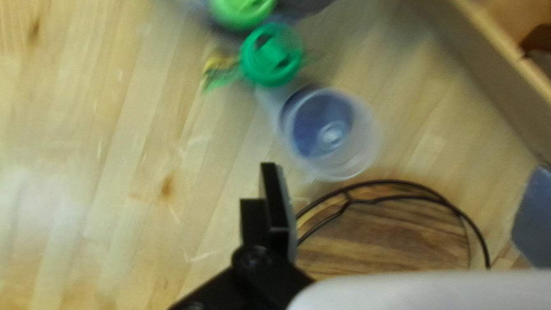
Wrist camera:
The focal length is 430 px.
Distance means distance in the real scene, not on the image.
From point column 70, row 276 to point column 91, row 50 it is 22.1 cm.
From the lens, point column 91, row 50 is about 34.2 cm away.
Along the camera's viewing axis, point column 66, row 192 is 37.5 cm out.
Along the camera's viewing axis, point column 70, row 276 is 40.5 cm out.
